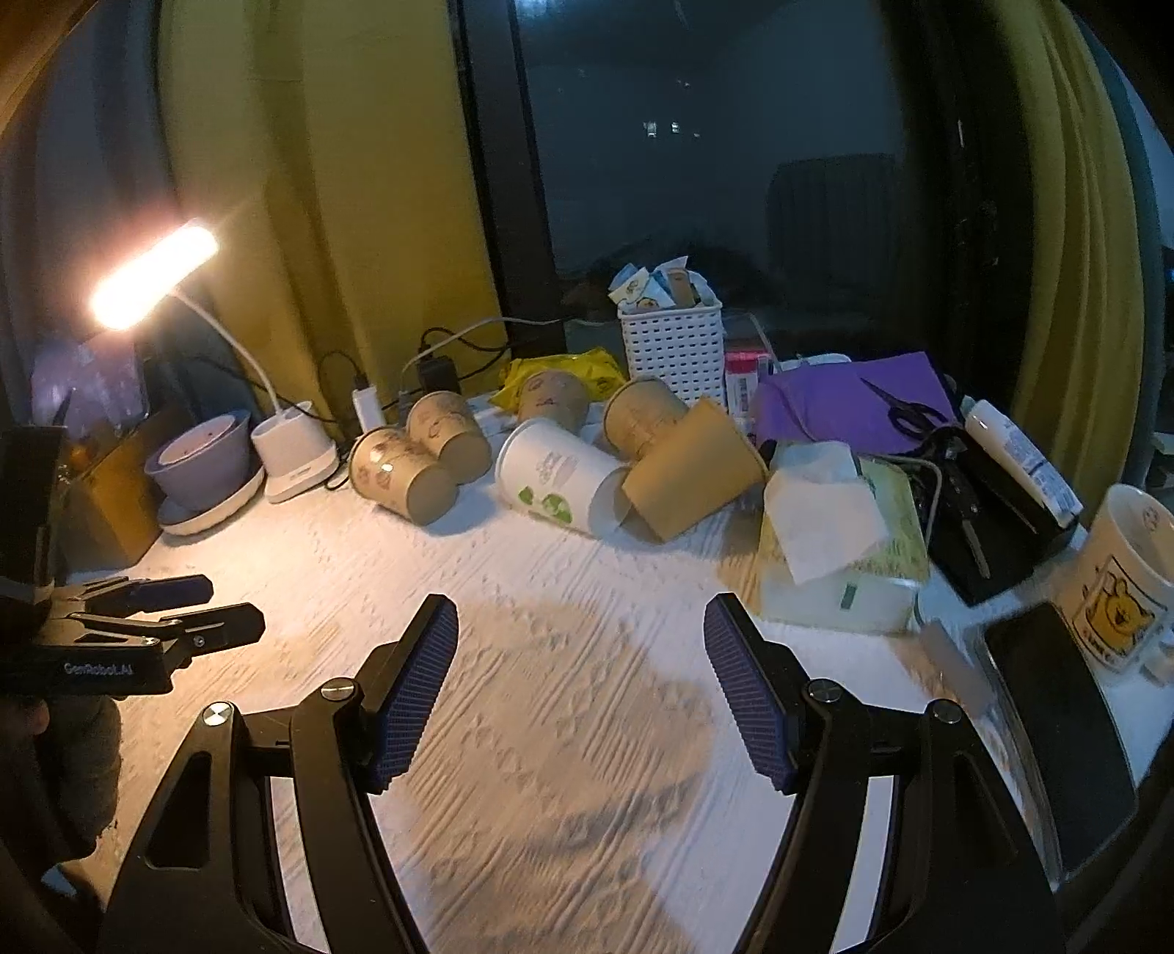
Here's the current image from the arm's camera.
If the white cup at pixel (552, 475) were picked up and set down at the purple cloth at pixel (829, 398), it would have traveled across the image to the right.
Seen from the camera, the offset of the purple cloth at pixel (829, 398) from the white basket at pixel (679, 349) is 132 mm to the right, 50 mm down and 50 mm back.
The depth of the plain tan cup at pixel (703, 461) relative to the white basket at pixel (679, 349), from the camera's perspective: closer.
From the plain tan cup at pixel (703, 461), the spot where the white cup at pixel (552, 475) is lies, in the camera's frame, 92 mm to the left, 7 mm down and 37 mm forward.
